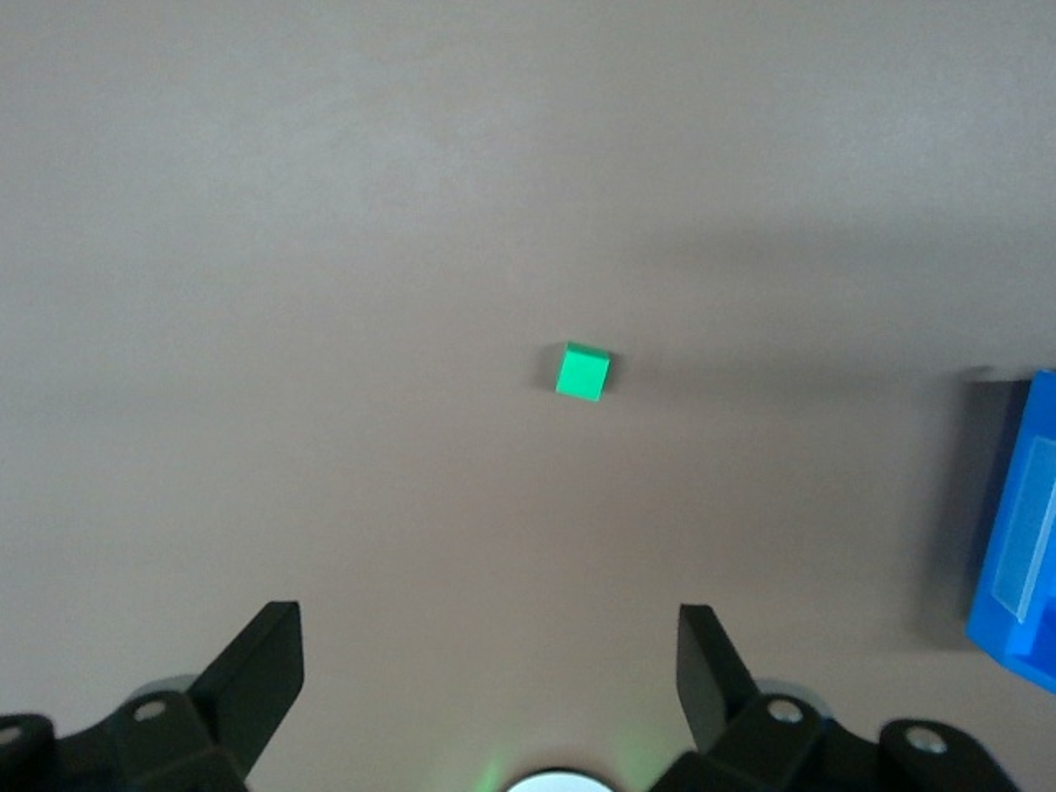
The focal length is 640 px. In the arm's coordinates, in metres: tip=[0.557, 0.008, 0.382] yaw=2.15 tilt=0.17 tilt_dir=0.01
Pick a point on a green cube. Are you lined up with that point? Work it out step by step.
Green cube: at (584, 367)
Where the gripper would land: (559, 379)
Gap right in the picture ≈ 0.020 m
Gap up in the picture ≈ 0.009 m
Picture right, in the arm's axes = (cos(yaw), sin(yaw)) = (cos(2.15), sin(2.15)) = (-0.547, 0.837)
Picture up, in the arm's axes = (-sin(yaw), cos(yaw)) = (-0.837, -0.547)
Move = gap right × picture right + gap up × picture up = 0.020 × (-0.547, 0.837) + 0.009 × (-0.837, -0.547) = (-0.018, 0.012) m
New position = tip + move = (0.557, 0.008) + (-0.018, 0.012) = (0.539, 0.020) m
Length of the move = √((-0.018)² + 0.012²) = 0.022 m
Lined up (within 0.02 m)? 0.022 ≥ 0.02, so no
